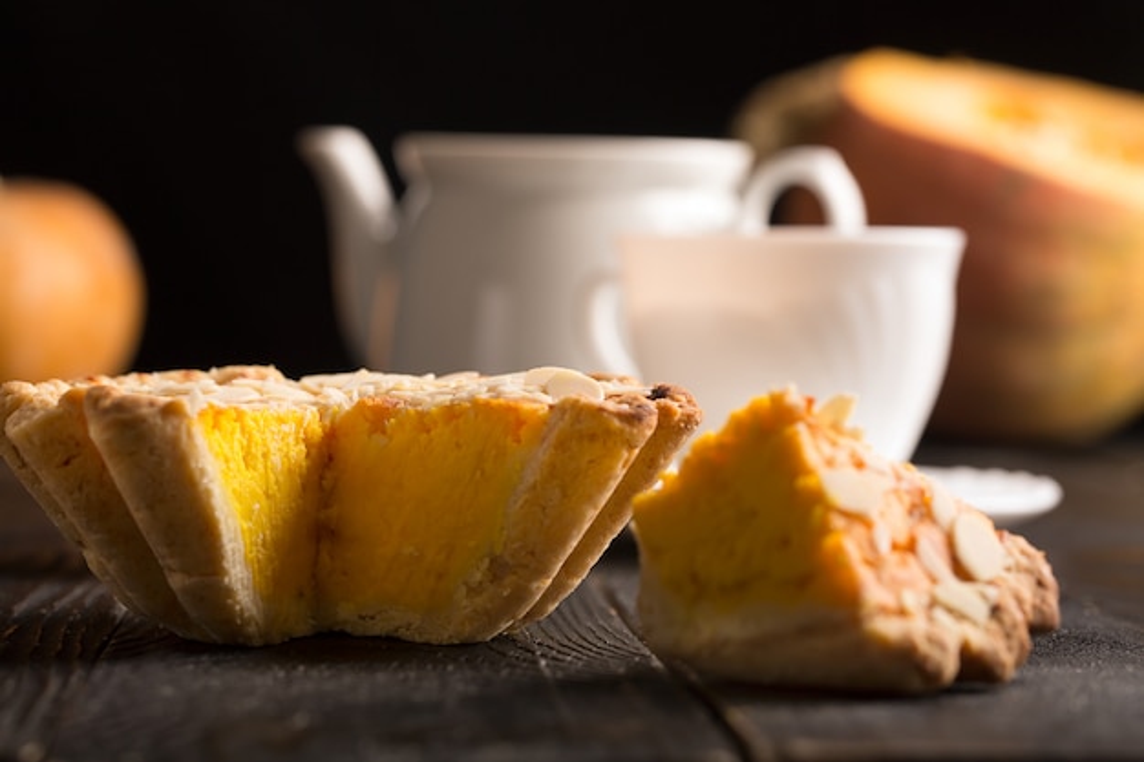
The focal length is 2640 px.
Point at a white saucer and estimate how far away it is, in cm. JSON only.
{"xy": [1000, 492], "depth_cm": 73.2}
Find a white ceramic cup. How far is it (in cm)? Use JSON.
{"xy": [792, 309], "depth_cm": 77.1}
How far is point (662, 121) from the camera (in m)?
1.135
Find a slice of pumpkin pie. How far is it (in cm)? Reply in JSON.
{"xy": [830, 561], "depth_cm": 53.4}
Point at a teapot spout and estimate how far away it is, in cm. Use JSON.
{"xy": [357, 234], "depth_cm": 90.2}
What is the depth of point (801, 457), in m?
0.545
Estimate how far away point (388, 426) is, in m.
0.586
